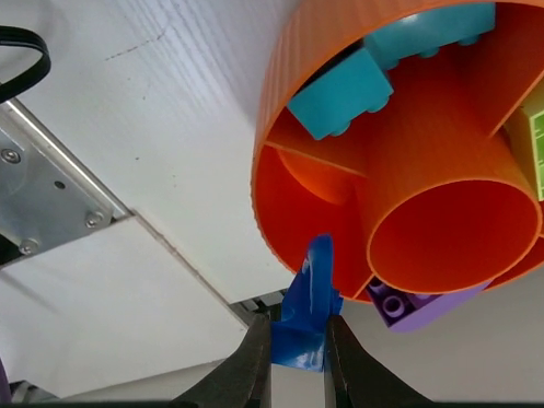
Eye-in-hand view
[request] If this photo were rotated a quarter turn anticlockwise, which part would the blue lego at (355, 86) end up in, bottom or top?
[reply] top
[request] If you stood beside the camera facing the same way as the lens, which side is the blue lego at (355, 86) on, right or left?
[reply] right
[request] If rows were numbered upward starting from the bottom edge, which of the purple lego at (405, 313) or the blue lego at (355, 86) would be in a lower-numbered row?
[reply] the purple lego
